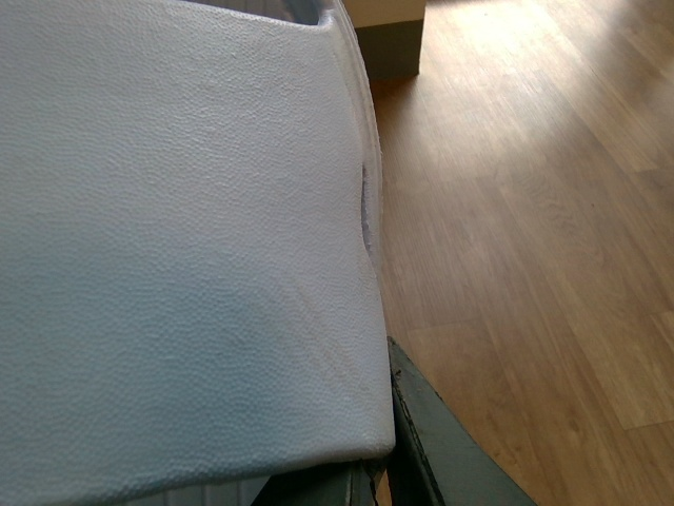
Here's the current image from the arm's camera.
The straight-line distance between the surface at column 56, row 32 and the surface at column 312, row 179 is 2 in.
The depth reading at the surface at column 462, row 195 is 27 in.
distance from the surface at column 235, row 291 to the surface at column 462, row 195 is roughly 27 in
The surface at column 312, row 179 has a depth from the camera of 3 in.
